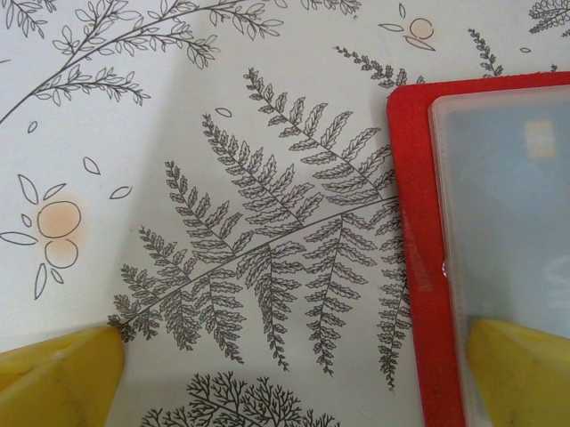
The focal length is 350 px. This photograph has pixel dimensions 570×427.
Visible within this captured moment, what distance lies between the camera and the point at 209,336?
0.324ft

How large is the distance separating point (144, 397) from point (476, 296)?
96mm

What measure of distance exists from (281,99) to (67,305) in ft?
0.287

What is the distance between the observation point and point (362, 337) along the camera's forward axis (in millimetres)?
99

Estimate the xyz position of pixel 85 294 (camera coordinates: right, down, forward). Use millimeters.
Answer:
(-58, 23, 99)

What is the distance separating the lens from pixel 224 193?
0.338 ft

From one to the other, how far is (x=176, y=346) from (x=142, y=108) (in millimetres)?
71

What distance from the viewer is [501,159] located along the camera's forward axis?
95mm

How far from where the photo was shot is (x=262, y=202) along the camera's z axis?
0.103 m

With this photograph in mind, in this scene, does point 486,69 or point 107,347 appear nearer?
point 107,347

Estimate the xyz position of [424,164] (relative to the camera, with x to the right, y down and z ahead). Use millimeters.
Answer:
(38, -14, 97)

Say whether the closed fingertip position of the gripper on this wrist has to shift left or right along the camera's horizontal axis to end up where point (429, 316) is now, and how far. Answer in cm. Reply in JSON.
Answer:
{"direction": "right", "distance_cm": 3.7}

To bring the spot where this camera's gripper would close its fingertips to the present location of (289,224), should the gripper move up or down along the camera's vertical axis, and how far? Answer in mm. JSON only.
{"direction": "up", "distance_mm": 31}

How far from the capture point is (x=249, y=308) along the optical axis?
0.327 ft

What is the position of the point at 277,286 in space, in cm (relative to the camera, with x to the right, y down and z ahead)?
(-0.3, 2.1, 10.0)

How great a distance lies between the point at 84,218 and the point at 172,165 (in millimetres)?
30

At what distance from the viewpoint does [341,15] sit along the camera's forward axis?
11.0 centimetres

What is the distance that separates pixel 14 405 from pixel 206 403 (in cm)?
4.8

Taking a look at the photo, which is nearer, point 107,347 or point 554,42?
point 107,347

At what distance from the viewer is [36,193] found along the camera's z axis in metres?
0.102

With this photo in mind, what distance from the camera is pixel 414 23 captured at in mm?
110

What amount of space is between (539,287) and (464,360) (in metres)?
0.028

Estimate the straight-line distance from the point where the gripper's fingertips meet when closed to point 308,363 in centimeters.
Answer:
1.0

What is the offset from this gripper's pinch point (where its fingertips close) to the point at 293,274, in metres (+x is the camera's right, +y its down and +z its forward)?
(0.000, -0.017, 0.007)
